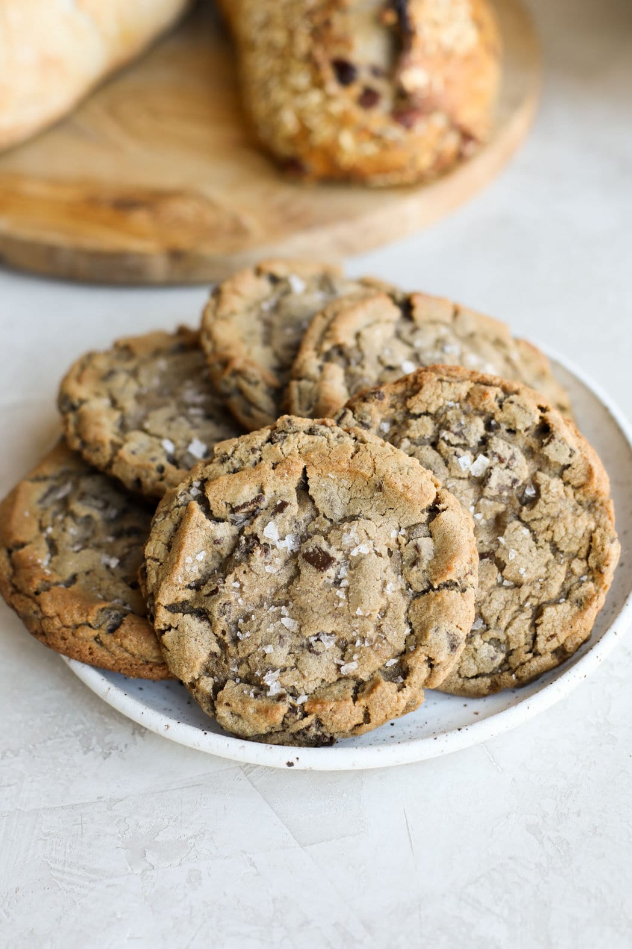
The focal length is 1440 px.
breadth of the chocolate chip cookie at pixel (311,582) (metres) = 0.09
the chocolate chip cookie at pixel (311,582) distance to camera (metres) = 0.41
